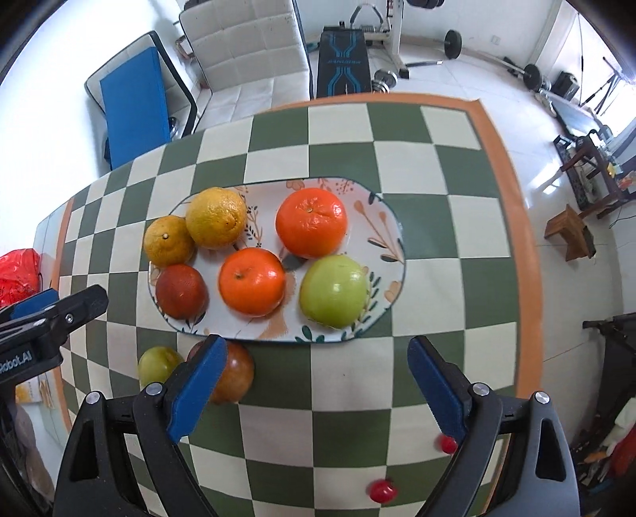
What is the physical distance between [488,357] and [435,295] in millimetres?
98

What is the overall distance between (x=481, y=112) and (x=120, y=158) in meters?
1.10

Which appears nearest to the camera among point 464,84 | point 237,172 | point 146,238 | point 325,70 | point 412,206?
point 146,238

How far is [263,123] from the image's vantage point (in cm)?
29.3

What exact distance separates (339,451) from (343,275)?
0.19 meters

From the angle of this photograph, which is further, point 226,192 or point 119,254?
point 119,254

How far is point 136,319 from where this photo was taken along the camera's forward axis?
0.26m

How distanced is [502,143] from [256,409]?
475mm

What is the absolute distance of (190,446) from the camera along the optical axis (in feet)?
0.73

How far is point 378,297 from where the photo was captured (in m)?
0.21

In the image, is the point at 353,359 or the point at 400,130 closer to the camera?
the point at 353,359

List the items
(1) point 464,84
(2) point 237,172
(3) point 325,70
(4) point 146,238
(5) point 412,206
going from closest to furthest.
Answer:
(4) point 146,238
(5) point 412,206
(2) point 237,172
(3) point 325,70
(1) point 464,84

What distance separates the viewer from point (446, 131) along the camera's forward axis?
261 mm

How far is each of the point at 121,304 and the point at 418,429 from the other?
413 millimetres

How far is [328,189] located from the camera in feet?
0.78

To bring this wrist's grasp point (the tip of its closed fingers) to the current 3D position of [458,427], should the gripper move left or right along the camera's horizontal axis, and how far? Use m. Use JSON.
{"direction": "right", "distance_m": 0.045}

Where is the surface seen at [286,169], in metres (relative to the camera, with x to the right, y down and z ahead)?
(-0.036, -0.119, 0.274)

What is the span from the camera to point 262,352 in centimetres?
23.7

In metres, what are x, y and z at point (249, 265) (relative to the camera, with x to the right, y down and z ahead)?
(-0.055, -0.004, 0.198)

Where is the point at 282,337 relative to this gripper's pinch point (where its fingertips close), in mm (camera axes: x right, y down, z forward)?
(-32, 24, 83)

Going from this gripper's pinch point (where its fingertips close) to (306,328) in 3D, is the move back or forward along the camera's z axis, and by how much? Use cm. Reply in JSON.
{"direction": "forward", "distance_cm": 8.8}

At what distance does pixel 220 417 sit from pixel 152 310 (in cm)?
15.8

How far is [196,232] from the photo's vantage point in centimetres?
20.5

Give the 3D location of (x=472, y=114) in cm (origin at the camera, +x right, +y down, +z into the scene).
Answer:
(23.7, -23.7, 26.2)

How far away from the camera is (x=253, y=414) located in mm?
225

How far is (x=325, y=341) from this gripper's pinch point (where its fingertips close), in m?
0.08

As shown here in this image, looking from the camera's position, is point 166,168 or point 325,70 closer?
point 166,168
